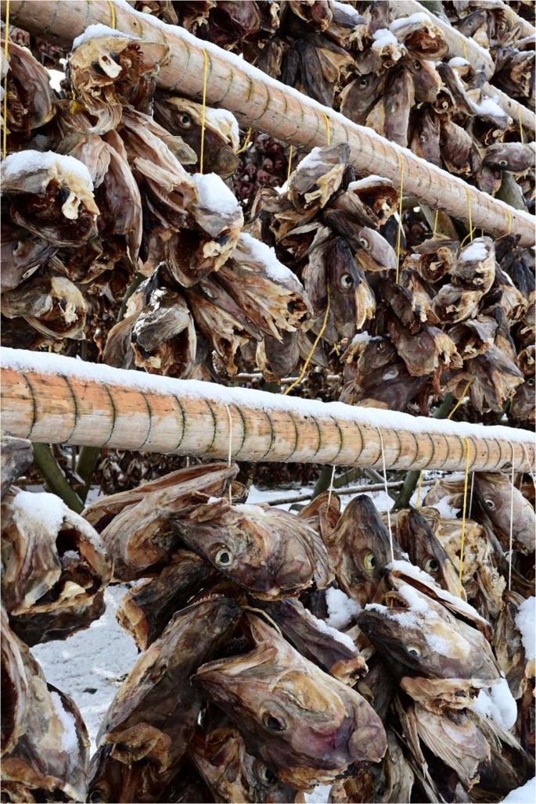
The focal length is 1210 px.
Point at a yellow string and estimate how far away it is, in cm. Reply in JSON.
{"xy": [462, 520], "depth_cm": 188.1}
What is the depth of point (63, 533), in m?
1.228
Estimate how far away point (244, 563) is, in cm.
135.3
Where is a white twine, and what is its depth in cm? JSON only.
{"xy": [511, 526], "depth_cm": 191.4}
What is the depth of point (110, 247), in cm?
143.4
